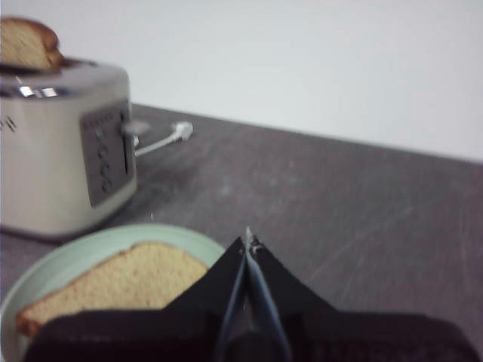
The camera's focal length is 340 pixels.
The remaining forward travel before the fingers are even with the toaster is 8.0 in.
The side-to-side move that centers the gripper on the bread located at (29, 43) is 8.9 in to the left.
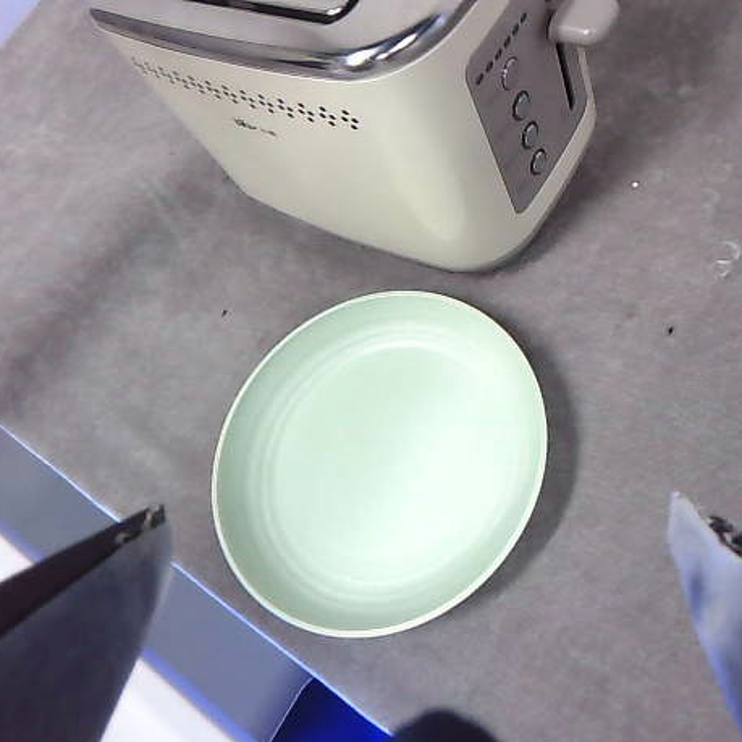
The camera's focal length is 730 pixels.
The remaining forward travel before the fingers are even with the plate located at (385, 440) is 10.6 in.
The side-to-side move that centers the gripper on the toaster is 0.1 in to the left.
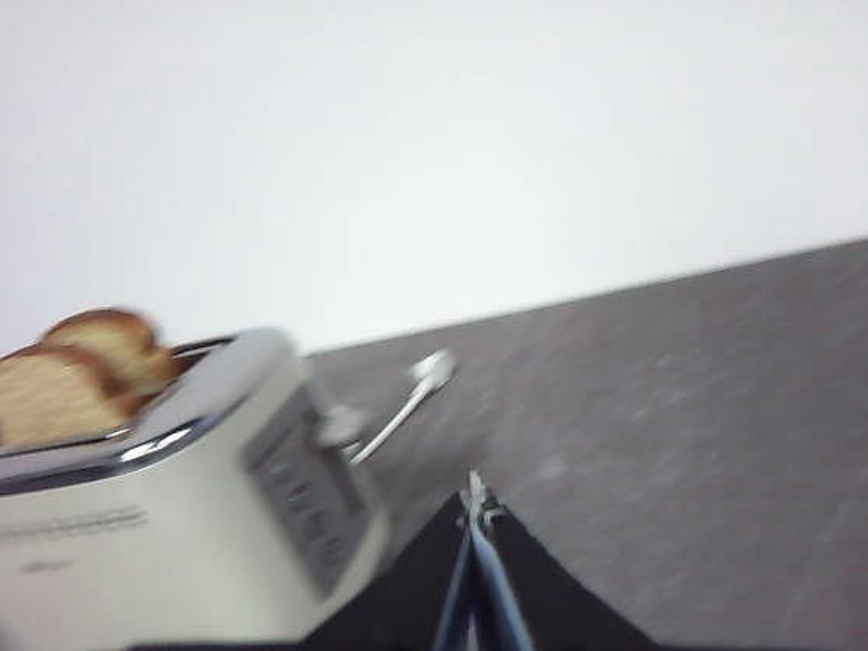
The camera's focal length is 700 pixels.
The remaining forward travel before the fingers are even with the bread located at (49, 392) is 9.3 in.
The side-to-side move that centers the gripper on the toaster is 5.1 in to the left.
